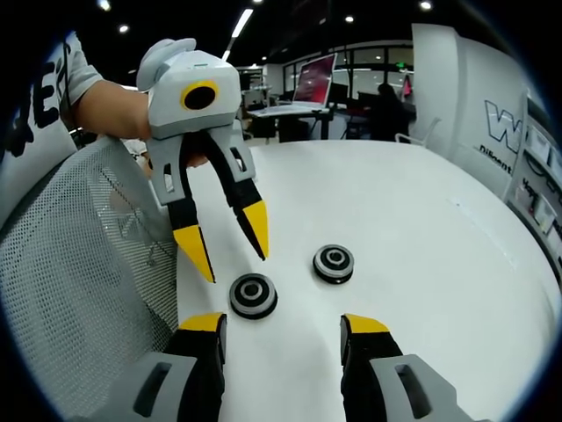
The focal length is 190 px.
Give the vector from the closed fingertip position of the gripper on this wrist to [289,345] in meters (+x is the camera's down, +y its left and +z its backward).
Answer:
(0.039, -0.001, -0.007)

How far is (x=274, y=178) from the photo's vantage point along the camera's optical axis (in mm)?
361

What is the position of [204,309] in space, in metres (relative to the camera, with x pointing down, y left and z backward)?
(0.082, 0.077, -0.156)

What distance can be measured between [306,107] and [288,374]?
77.2 cm

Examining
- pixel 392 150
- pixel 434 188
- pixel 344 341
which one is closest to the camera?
pixel 344 341

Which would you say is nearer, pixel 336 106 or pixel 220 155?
pixel 220 155

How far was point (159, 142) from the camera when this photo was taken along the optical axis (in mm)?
120

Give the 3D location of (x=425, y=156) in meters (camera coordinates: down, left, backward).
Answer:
(-0.326, -0.677, -0.647)

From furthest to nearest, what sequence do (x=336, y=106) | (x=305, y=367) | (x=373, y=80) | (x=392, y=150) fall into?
(x=373, y=80) > (x=336, y=106) > (x=392, y=150) > (x=305, y=367)

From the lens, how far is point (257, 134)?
2.929m

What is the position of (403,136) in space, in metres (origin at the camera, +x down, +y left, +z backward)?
(-0.864, -1.183, -1.396)

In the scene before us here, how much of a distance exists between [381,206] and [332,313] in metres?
0.218

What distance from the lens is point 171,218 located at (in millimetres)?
123

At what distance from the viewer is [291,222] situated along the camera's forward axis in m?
0.256

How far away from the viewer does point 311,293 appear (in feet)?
0.565

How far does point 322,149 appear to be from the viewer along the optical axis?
1.768 feet

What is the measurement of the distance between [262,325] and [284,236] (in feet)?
0.387

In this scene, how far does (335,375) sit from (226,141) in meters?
0.217

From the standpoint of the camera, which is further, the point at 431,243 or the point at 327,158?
the point at 327,158

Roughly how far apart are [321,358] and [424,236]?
9.41 inches

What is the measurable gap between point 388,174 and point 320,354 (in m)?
0.437

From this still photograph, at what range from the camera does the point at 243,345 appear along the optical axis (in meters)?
0.131

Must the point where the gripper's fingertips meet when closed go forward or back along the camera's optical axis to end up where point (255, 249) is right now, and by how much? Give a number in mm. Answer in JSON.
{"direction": "forward", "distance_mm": 36}

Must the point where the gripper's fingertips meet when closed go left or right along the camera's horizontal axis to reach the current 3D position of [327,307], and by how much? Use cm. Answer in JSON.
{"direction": "right", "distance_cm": 3.7}

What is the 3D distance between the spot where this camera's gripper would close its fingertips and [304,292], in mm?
51

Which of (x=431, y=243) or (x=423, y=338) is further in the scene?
(x=431, y=243)

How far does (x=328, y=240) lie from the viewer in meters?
0.229
